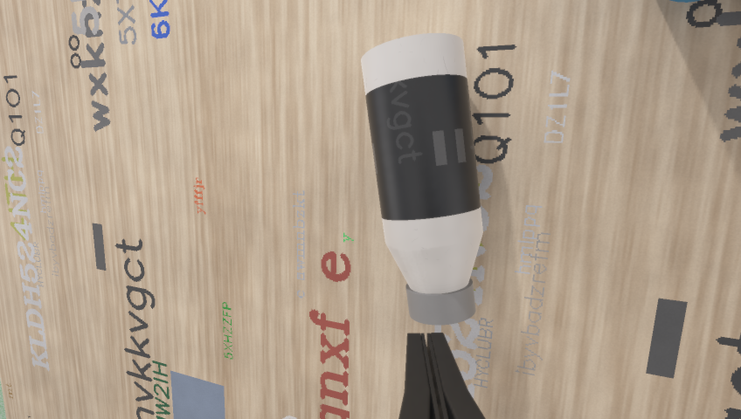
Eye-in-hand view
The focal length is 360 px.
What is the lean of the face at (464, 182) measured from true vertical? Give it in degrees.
36°

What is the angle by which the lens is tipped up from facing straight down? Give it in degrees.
21°

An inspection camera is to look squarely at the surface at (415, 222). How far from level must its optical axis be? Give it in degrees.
84°

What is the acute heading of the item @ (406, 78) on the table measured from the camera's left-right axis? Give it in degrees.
82°

